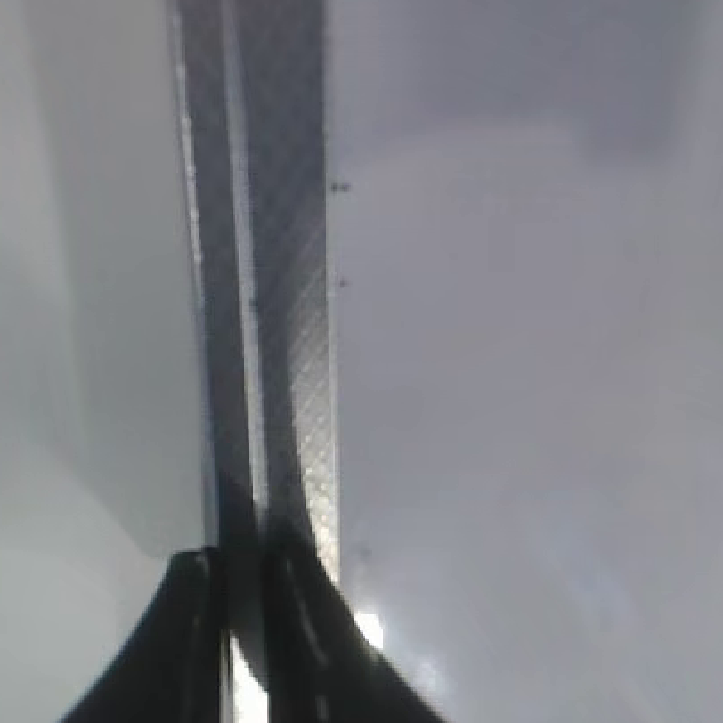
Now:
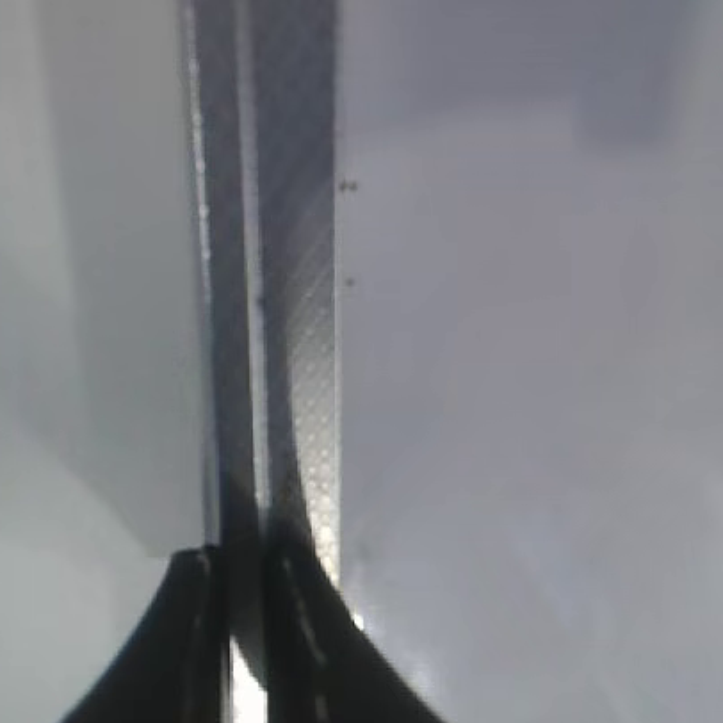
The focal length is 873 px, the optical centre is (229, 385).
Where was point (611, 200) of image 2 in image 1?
[623, 202]
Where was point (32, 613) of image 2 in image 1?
[49, 617]
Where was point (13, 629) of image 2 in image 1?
[30, 633]
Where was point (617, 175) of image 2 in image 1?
[628, 177]
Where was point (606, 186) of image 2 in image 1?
[618, 188]
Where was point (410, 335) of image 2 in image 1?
[422, 339]
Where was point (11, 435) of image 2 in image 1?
[27, 440]
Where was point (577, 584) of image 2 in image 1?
[595, 590]
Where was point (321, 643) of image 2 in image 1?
on the gripper
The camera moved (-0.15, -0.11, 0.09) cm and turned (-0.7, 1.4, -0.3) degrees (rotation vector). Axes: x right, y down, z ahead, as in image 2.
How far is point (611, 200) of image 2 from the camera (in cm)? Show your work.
Match in image 1: (623, 202)
Lens distortion: small
With the camera's turn undone = (623, 202) rotated by (0.7, -1.4, 0.3) degrees = (600, 195)
Disparity in x = 600 - 611 = -11 px
Pixels from centre = 600 - 229 = 371 px
Depth = (focal length × move right - pixels from centre × move ahead) / disparity = (873 × (-0.15) - 371 × 0.09) / (-11) = (-130.95 - 33.39) / (-11) = -164.34 / (-11) = 14.9 cm
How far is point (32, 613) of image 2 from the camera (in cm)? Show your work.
Match in image 1: (49, 617)
Lens distortion: small
With the camera's turn undone = (49, 617) rotated by (0.7, -1.4, 0.3) degrees = (26, 606)
Disparity in y = 606 - 613 = -7 px, too small to triangulate
Depth by eye ≈ 16.3 cm
